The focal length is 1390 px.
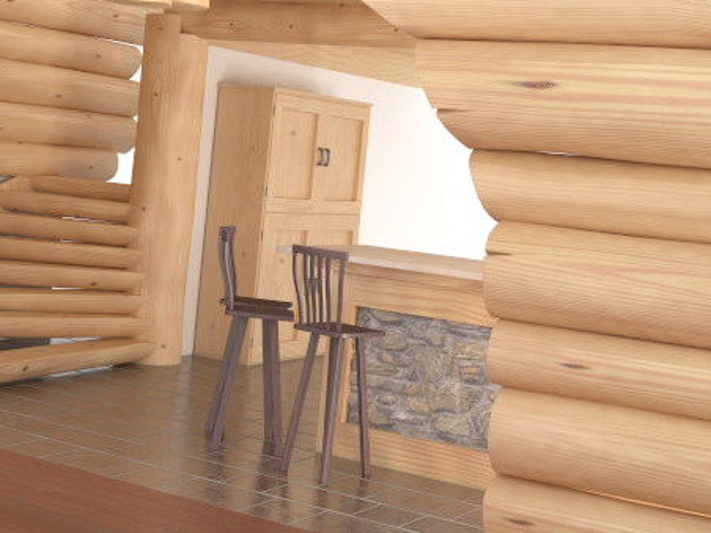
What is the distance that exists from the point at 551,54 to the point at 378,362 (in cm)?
293

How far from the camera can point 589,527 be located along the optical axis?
6.33m

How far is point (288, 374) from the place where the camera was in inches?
464

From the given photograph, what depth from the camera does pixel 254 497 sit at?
7549mm

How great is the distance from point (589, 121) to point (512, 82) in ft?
1.31

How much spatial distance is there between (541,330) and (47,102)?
22.4ft

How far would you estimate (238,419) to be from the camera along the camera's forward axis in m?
9.65

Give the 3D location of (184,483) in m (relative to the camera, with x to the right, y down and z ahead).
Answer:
(-0.93, 1.18, 7.67)

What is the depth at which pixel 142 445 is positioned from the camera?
27.8ft

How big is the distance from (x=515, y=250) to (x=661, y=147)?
2.61ft

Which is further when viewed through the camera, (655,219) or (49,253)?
(49,253)

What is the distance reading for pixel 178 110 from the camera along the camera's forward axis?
11.4 metres

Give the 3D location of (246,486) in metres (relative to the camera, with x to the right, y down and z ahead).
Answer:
(-0.61, 1.20, 7.77)

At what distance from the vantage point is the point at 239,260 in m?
12.1

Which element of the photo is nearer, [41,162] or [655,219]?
[655,219]

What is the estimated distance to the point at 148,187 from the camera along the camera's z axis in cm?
1143

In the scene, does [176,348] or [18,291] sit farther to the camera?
[176,348]

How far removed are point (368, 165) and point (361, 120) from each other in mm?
1578

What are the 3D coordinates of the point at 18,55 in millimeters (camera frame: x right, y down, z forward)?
(-2875, -1792, 11618)

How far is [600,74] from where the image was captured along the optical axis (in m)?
6.22

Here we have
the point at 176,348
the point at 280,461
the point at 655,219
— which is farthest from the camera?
the point at 176,348

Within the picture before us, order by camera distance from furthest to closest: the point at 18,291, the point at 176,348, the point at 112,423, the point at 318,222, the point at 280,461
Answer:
the point at 318,222 > the point at 176,348 > the point at 18,291 > the point at 112,423 > the point at 280,461

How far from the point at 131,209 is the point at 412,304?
3770 millimetres
